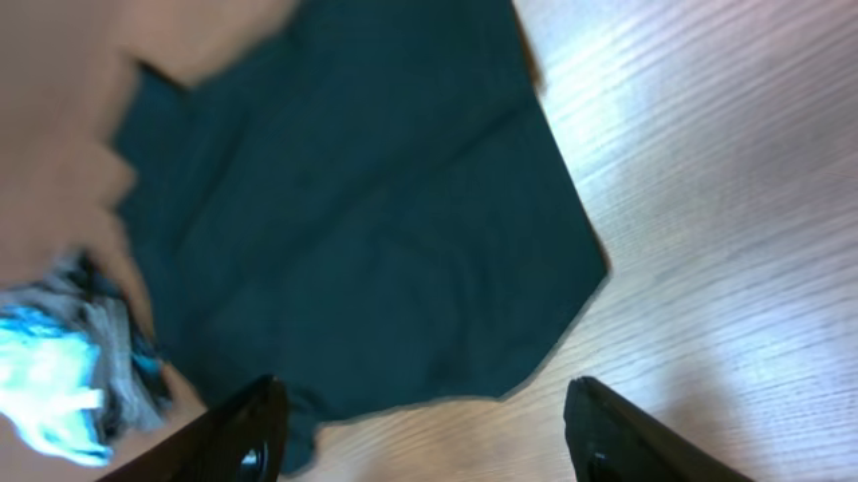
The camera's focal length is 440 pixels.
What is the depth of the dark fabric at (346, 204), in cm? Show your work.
Actual size ≈ 38.6 cm
Endpoints: (284, 31), (417, 400)
Size in pixels = √((417 - 284)² + (400 - 31)²) = 392 px
Distance = focal length · actual size / size in pixels = 440 · 38.6 / 392 = 43.3 cm
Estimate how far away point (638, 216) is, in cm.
30.9
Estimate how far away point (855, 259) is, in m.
0.26
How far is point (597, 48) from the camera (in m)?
0.29
